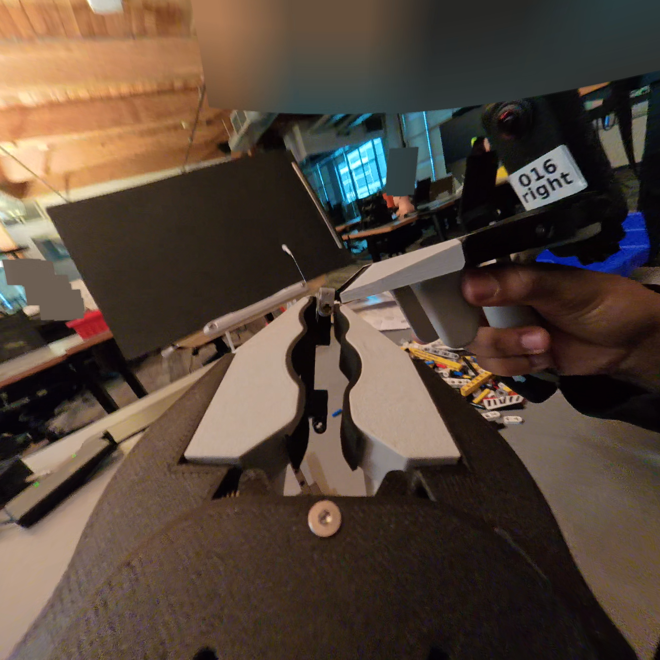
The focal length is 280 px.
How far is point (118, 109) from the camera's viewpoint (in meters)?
4.177

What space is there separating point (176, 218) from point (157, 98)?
5.706 metres

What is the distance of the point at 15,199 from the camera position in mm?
4574

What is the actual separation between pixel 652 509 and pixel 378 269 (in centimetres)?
25.5

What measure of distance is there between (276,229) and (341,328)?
0.505 m

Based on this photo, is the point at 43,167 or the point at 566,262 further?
the point at 43,167

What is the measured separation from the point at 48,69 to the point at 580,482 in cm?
512.0

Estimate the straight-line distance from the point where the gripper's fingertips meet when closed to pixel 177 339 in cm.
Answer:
41.0

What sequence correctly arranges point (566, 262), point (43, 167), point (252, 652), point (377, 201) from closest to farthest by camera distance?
point (252, 652), point (566, 262), point (377, 201), point (43, 167)

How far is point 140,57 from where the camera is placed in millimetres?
3290

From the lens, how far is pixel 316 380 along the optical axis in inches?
19.23

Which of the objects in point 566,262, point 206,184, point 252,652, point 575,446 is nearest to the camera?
point 252,652

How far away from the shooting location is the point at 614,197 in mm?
165

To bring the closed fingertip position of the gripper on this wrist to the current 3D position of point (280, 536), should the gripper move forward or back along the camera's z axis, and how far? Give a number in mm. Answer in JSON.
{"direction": "back", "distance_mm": 105}

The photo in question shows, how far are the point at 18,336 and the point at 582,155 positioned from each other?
2892mm

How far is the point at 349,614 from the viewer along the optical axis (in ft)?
0.131

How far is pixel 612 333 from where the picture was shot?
0.521 feet

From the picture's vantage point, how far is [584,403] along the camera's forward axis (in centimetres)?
20.5

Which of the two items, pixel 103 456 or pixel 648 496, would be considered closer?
pixel 648 496

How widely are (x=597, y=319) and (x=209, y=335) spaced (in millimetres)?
491

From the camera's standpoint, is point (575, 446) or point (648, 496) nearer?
point (648, 496)

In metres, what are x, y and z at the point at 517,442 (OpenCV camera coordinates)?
(0.180, 0.108, 0.266)

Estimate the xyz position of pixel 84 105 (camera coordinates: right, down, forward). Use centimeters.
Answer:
(-353.0, -322.9, 397.4)

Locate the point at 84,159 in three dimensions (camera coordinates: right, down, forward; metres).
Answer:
(-4.368, -3.039, 4.931)

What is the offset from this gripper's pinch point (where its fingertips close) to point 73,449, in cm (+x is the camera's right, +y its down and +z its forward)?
(-50.6, 24.9, 39.2)

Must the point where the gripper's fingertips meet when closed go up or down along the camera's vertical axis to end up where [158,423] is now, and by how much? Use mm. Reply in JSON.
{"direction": "down", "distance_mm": 39}

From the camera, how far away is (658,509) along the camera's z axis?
0.190 metres
